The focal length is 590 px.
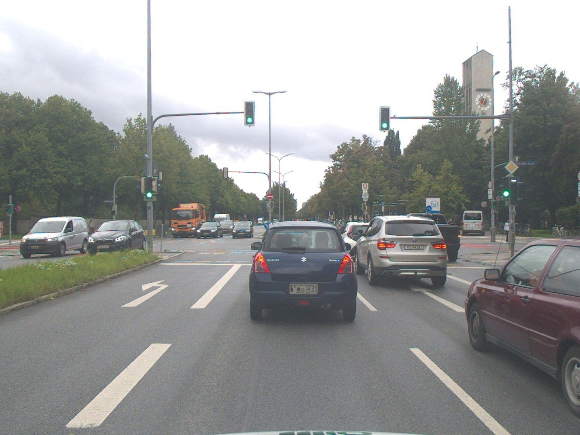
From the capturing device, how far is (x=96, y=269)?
14.5 m

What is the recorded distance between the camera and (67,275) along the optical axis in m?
12.6

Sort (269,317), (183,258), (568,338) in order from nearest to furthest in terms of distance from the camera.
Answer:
(568,338), (269,317), (183,258)

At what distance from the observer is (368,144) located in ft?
251

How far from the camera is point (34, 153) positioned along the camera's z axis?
194 feet

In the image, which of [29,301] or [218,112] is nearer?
[29,301]

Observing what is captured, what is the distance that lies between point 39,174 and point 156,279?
4917 centimetres

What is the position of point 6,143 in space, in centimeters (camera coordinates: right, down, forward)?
(-2806, -696, 5811)

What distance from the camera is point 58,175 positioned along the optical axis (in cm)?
6146

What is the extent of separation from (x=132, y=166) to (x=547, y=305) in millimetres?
63815

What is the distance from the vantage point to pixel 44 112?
6424cm

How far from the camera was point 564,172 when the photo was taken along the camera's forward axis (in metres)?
56.1

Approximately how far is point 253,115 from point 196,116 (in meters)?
2.47

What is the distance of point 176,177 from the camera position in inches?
2580

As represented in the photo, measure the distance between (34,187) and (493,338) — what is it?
58954mm

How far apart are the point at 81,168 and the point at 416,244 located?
6387 centimetres

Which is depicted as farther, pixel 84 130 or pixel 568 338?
pixel 84 130

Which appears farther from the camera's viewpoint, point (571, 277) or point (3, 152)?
point (3, 152)

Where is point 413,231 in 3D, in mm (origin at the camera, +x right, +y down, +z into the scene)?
(2837, 313, 13454)

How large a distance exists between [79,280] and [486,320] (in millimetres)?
9127

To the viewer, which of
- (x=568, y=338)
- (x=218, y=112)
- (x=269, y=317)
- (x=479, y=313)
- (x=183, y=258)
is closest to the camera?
(x=568, y=338)

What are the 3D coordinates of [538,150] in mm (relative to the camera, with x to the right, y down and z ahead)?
(25528, -6600, 59981)

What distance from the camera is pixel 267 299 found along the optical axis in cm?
847
